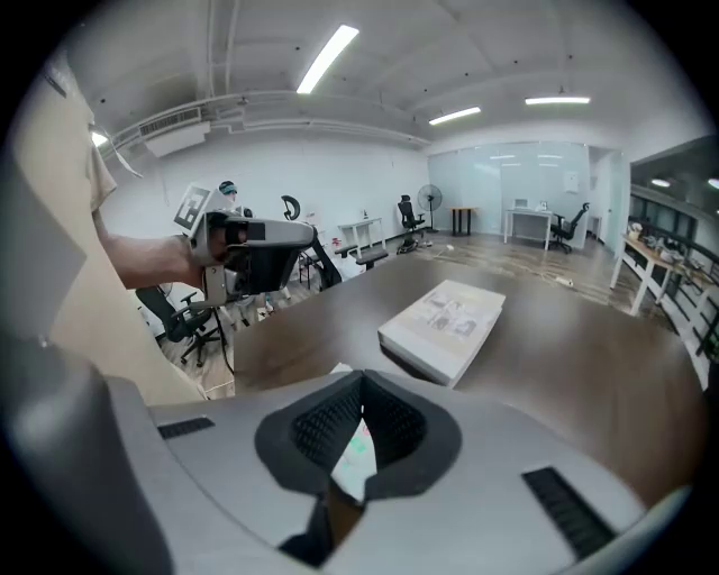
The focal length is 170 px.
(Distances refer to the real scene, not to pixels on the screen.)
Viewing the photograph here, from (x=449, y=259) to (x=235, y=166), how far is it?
414.9 cm

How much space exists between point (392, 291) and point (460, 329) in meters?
0.282

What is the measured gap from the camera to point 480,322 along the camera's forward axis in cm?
29.4

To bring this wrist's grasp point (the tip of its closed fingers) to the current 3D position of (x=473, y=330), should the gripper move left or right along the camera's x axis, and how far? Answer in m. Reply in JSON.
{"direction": "right", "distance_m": 0.212}

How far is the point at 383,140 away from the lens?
3.609 metres

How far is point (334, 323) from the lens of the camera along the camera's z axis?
0.447 meters

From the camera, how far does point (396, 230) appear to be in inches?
181.86

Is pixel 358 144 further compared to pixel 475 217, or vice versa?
pixel 475 217

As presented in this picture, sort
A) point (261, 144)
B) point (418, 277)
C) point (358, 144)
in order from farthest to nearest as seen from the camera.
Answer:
point (358, 144) > point (261, 144) > point (418, 277)

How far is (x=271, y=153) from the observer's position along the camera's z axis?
2.450 metres

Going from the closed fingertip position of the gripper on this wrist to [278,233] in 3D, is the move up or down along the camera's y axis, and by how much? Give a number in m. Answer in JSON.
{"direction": "up", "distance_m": 0.115}

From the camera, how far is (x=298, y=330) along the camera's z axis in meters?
0.442

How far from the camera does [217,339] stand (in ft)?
5.489

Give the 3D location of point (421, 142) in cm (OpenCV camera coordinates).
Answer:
(165.9, -422.2, 383.5)

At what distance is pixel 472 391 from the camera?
0.709 ft

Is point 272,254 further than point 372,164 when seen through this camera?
No

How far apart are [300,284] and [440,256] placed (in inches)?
102.40

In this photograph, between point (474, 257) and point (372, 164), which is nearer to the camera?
point (474, 257)

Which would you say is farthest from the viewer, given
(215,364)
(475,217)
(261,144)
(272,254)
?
(475,217)

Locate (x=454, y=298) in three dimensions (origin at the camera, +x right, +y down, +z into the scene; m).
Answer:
(0.220, 0.023, 0.385)

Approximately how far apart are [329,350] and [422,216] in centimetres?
536.2

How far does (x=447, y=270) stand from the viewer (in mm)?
615

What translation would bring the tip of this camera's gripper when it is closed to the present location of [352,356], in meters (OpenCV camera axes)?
(-0.017, 0.086, 0.227)

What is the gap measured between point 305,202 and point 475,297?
353.4 cm

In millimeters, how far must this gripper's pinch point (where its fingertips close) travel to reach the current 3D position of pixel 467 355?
226

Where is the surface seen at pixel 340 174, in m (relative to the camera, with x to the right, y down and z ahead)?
(-0.509, -2.519, 3.311)

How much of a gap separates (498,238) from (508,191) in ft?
4.018
